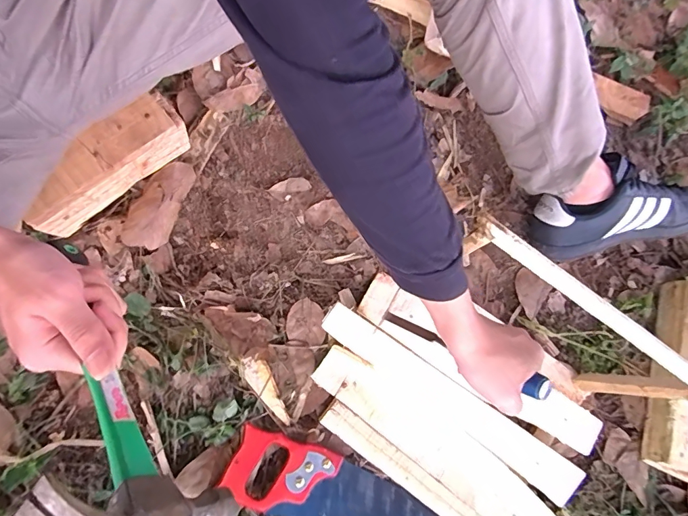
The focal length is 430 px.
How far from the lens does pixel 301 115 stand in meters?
0.26

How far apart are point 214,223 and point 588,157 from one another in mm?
503

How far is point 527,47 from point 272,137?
0.36 meters

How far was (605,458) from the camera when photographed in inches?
23.17

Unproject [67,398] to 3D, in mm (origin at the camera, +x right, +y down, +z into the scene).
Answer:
(-363, 184, 546)

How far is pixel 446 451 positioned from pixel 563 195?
14.56 inches

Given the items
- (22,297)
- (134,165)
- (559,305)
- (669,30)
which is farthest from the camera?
(669,30)

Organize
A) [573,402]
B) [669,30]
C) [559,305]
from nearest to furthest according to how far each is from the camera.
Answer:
[573,402]
[559,305]
[669,30]

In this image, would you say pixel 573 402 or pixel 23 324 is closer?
pixel 23 324

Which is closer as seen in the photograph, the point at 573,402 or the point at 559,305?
the point at 573,402

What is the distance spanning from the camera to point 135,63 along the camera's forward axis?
38.8cm

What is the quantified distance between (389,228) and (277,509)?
1.314 ft

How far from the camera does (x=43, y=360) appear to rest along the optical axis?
265mm

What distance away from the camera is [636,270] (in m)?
0.67

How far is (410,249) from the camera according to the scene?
33.2 centimetres

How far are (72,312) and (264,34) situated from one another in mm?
204

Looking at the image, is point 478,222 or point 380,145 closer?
point 380,145

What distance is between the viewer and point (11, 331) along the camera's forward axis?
0.26 m

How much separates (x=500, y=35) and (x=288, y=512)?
59.3cm

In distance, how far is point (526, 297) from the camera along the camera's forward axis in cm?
63.2

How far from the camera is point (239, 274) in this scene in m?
0.60

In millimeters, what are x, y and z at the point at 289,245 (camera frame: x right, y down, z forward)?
(-82, -18, 626)

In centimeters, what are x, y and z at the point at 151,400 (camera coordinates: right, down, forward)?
(-25.2, 18.6, 55.0)
